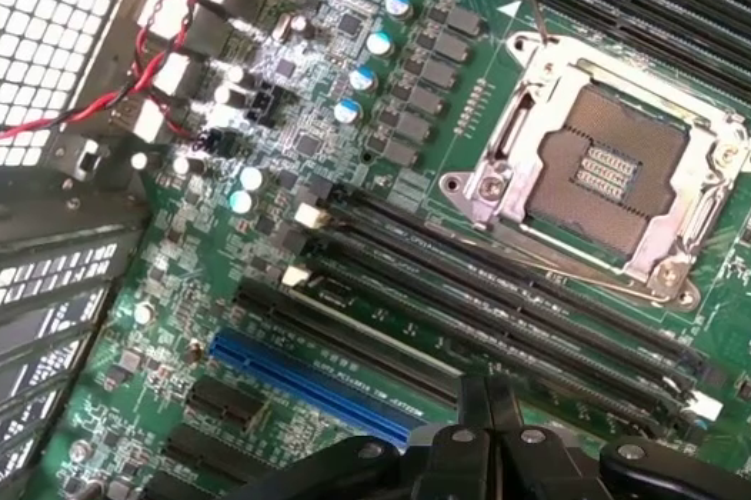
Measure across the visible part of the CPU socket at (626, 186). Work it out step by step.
Real size ≈ 8.4 cm
Opposite edges: (497, 124), (711, 228)
Size in pixels = √((711 - 497)² + (228 - 124)²) = 238 px
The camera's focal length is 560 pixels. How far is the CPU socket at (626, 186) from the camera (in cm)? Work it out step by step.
Depth = focal length × real size / size in pixels = 560 × 8.4 / 238 = 19.8 cm
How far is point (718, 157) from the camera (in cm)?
19.6
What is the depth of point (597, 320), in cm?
20.0
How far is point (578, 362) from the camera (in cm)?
20.2
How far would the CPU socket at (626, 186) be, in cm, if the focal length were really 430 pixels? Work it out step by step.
Depth = focal length × real size / size in pixels = 430 × 8.4 / 238 = 15.2 cm
